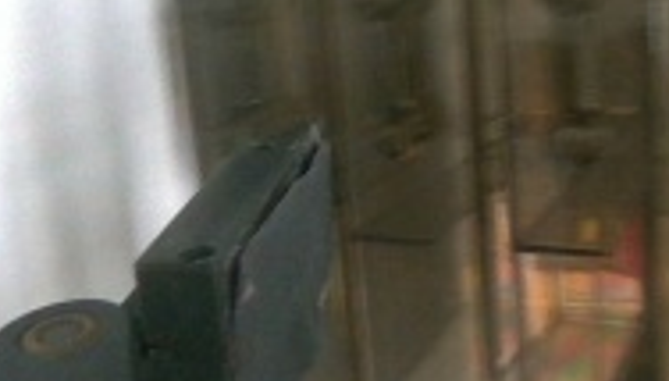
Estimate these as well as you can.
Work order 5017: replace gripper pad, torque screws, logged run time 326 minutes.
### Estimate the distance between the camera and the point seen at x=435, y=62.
Roughly 13.9 centimetres from the viewpoint.

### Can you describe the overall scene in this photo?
A dark gripper part with a flat, angled pad reaches in from the lower left. Behind it is a blurry brown, wood-like surface with vertical edges, and there is a bright whitish area on the left. Some reddish and orange colours show at the lower right.

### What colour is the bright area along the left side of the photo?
White, slightly greyish

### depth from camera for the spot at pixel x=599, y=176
That's 13.0 centimetres.

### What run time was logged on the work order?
326 minutes

